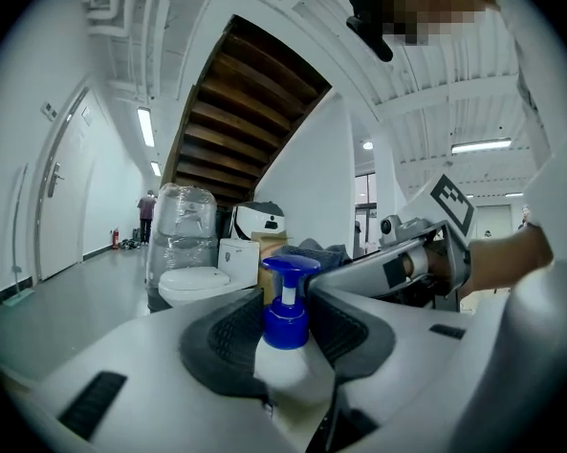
The segment joining the soap dispenser at (288, 304) and the spot at pixel (254, 133) has a length of 6.2 ft.
Seen from the camera, of the spot at pixel (299, 309) and the spot at pixel (189, 212) the further one is the spot at pixel (189, 212).
The segment joining the spot at pixel (343, 139) and the spot at pixel (266, 203) has a length of 3.4 ft.
For the spot at pixel (254, 133) versus the soap dispenser at (288, 304), the deeper object is the spot at pixel (254, 133).
Seen from the camera, the spot at pixel (360, 211) lies at a depth of 19.8 ft.
Looking through the camera, the spot at pixel (327, 237) is about 4.3 ft away.
